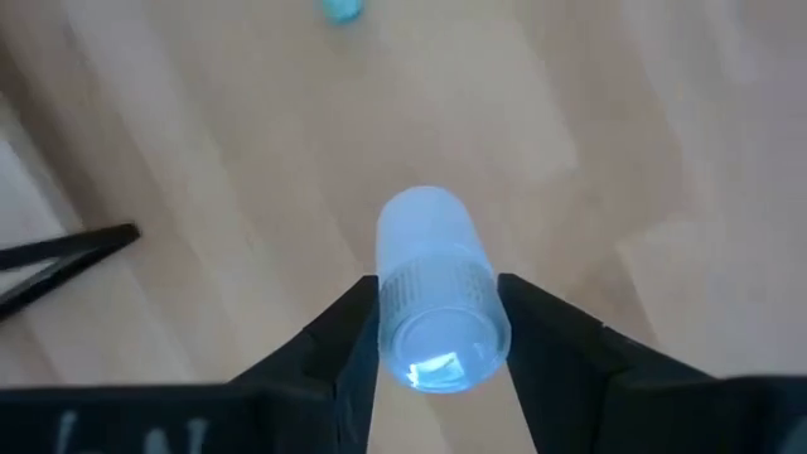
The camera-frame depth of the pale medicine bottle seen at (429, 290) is 3.7 inches.
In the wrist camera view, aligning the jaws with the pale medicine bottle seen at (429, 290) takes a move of 0.2 inches to the left and 0.3 inches up.
